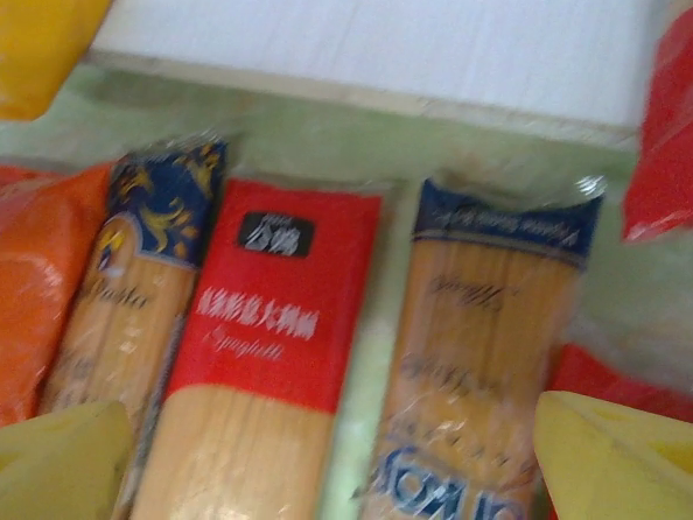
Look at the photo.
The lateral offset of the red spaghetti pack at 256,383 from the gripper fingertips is 31 mm to the left.
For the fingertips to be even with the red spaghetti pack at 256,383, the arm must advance 86 mm.
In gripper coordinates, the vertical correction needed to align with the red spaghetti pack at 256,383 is 69 mm down.
